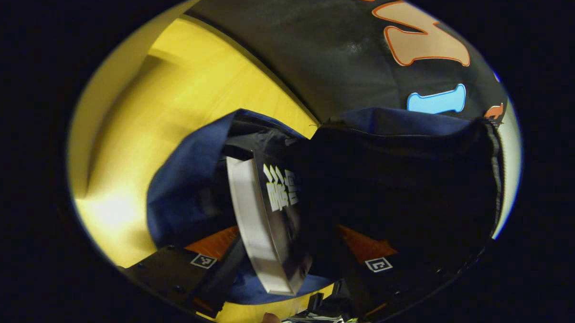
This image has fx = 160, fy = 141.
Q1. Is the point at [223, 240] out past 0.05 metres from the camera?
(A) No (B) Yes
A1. B

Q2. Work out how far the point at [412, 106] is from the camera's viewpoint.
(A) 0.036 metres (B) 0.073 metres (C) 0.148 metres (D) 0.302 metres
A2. D

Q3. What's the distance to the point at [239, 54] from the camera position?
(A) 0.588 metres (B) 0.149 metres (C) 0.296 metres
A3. C

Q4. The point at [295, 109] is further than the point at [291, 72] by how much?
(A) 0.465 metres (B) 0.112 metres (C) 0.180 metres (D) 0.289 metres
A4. B

